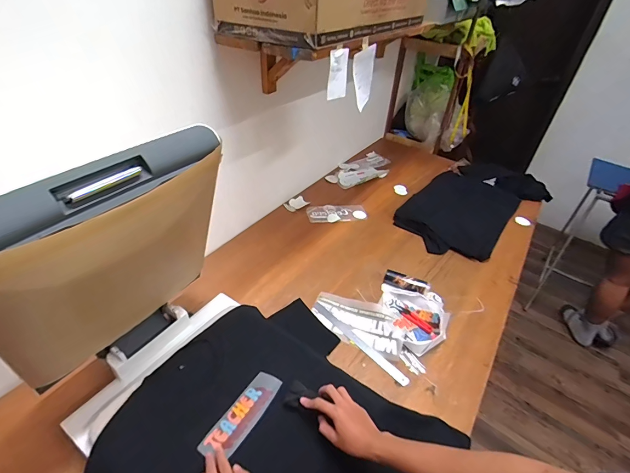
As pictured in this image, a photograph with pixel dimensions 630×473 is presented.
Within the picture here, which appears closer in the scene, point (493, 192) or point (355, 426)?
point (355, 426)

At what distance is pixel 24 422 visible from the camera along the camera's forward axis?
72.3cm

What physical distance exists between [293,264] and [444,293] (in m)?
0.500

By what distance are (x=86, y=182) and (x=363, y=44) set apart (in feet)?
2.319

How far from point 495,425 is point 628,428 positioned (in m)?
0.684

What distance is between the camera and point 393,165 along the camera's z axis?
5.456 feet

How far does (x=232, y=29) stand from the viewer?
2.562ft

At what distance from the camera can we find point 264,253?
3.871 ft

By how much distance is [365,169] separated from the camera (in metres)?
1.665

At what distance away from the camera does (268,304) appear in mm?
1016

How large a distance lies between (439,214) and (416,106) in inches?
27.62

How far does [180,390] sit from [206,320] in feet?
0.589

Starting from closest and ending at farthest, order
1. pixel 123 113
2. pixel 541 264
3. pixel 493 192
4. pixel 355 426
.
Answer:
pixel 355 426, pixel 123 113, pixel 493 192, pixel 541 264

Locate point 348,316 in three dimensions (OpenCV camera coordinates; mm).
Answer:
(100, 237, 1000)

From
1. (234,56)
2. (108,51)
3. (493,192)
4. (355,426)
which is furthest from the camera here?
(493,192)

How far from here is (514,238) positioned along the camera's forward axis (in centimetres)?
131.7

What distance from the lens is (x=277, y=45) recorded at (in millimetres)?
749

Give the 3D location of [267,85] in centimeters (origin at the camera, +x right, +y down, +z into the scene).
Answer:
(-14.7, -46.4, 104.8)

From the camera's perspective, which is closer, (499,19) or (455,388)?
(455,388)

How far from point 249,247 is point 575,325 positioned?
6.598ft

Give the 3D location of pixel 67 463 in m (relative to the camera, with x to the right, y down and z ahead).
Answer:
(-0.493, 0.451, 0.676)

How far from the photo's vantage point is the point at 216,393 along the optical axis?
0.699m

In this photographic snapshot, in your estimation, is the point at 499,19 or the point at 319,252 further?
the point at 499,19
